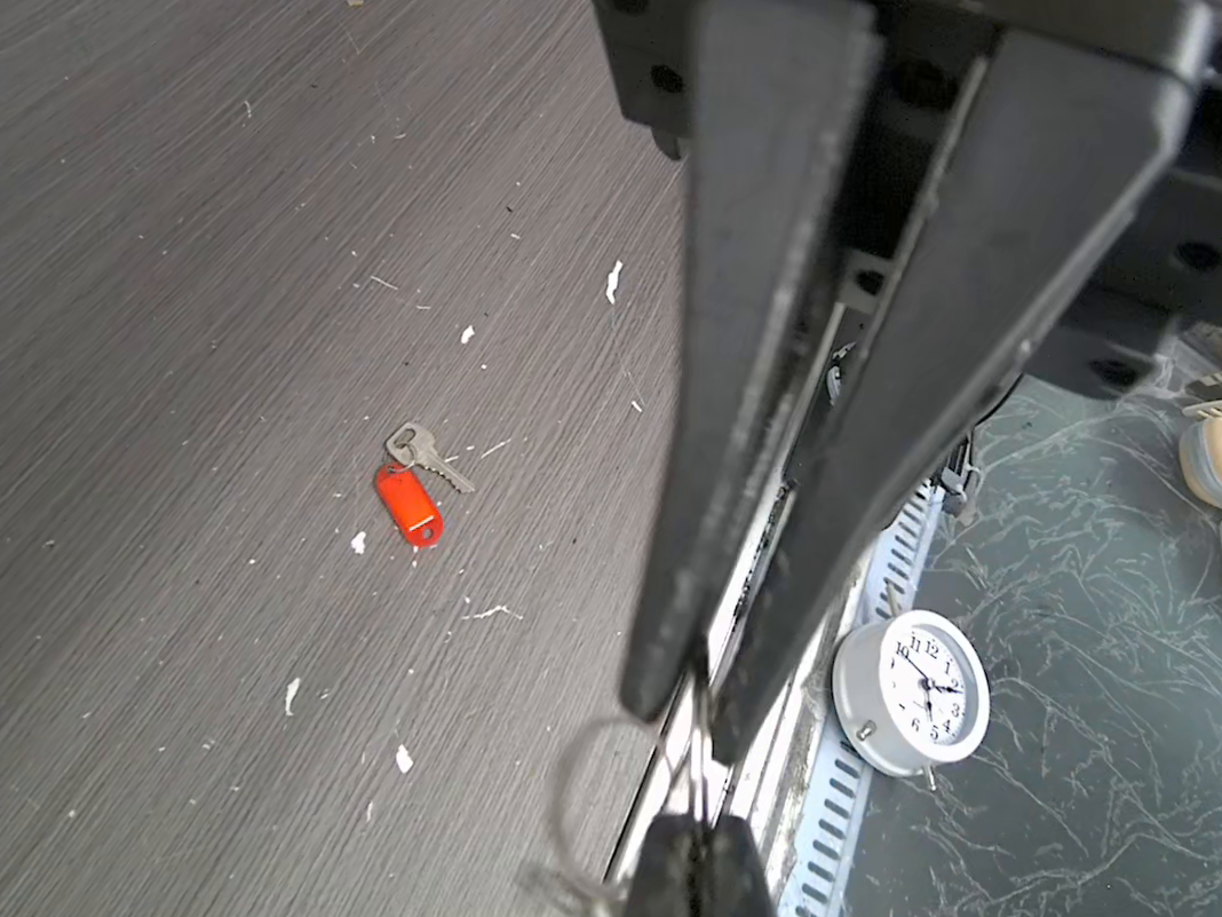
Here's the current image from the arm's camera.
1. The small white clock at pixel (911, 694) — how wide is it in reality, in millimetres?
93mm
2. What's the depth to the silver key at pixel (407, 445), in millimetres?
436mm
